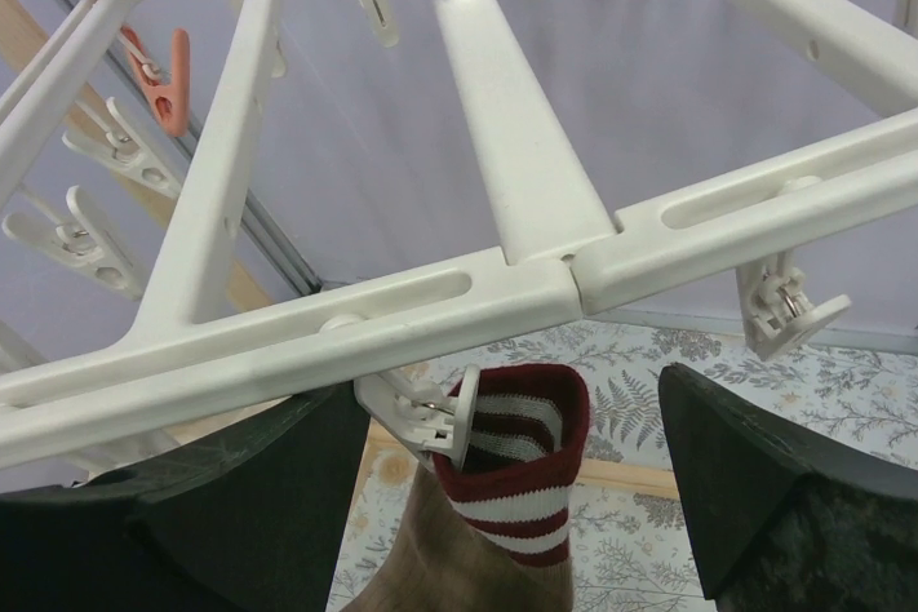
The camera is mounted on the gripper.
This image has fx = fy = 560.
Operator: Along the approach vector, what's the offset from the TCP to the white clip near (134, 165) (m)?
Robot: 0.134 metres.
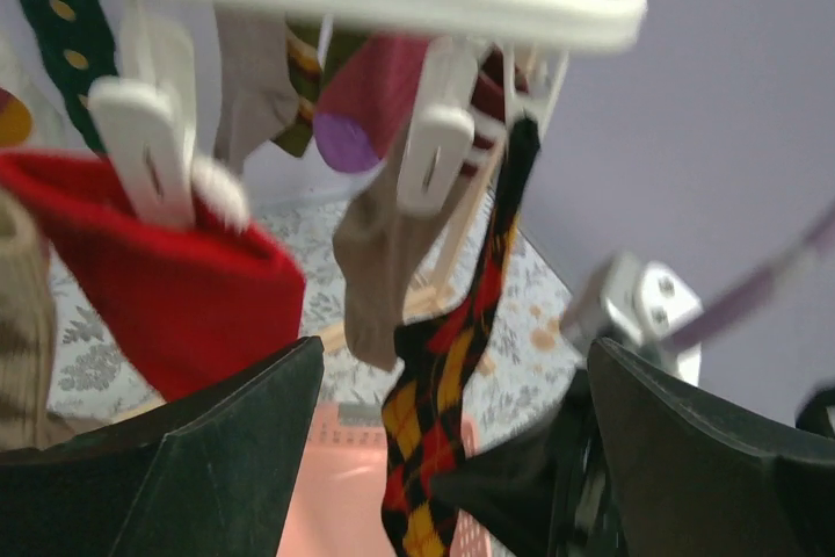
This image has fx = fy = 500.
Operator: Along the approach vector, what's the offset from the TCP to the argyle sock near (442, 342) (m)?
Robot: 0.066 metres.
